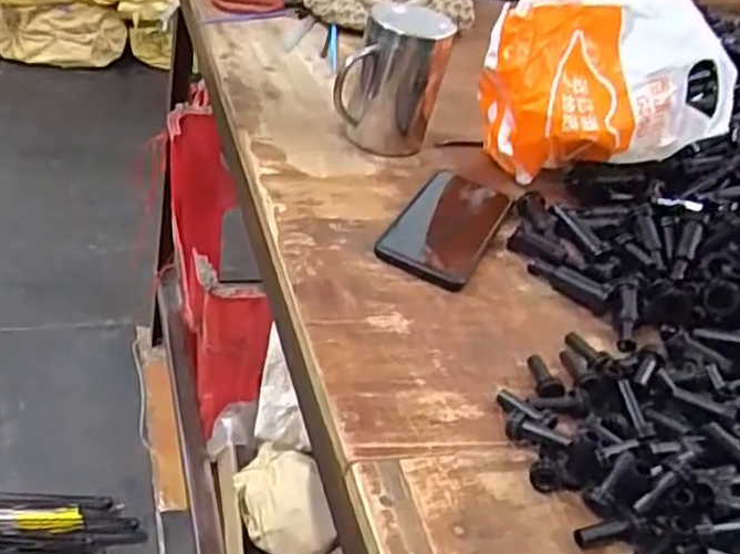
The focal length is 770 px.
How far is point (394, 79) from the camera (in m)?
0.669
